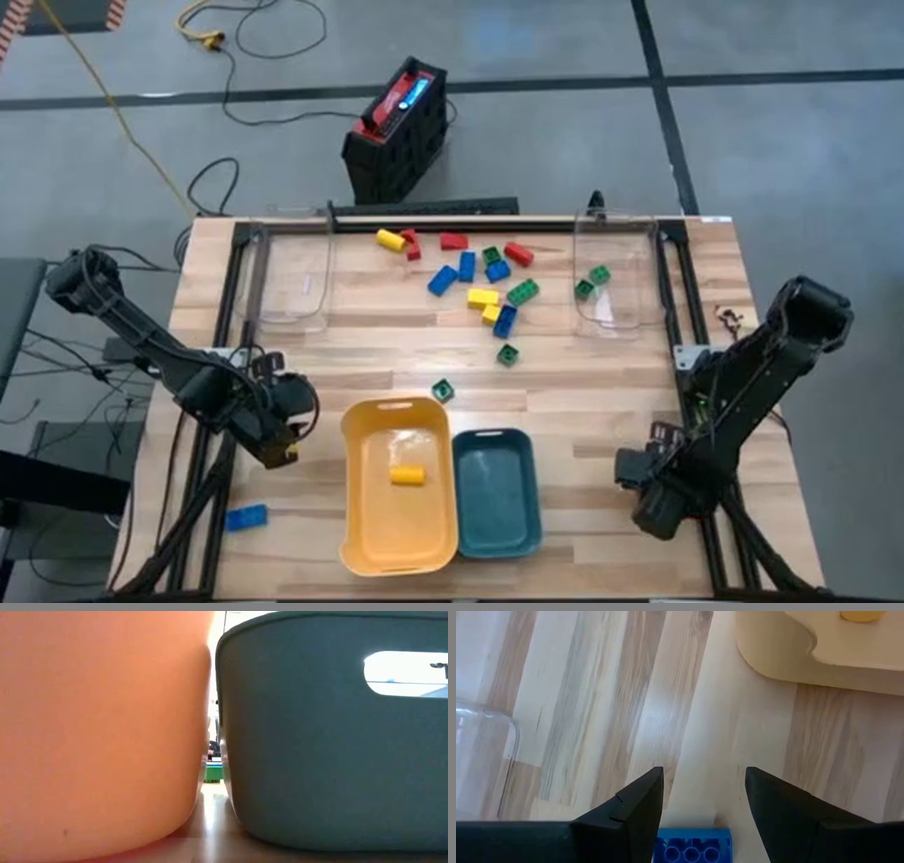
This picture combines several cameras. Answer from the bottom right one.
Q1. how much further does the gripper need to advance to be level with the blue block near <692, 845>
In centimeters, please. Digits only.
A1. 4.9

